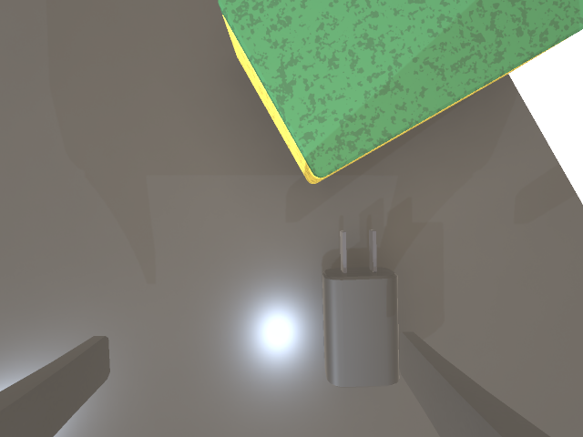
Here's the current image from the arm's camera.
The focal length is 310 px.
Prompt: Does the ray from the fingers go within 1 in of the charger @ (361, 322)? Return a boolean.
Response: False

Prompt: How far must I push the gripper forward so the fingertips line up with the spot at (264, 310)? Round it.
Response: 4 cm.

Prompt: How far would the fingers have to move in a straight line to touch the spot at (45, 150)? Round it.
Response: Approximately 13 cm.

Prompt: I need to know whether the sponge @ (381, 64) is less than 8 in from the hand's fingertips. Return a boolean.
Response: True

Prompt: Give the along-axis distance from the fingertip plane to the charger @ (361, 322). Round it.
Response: Approx. 2 cm.

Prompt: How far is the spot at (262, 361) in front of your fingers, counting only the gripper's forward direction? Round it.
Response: Estimated 4 cm.

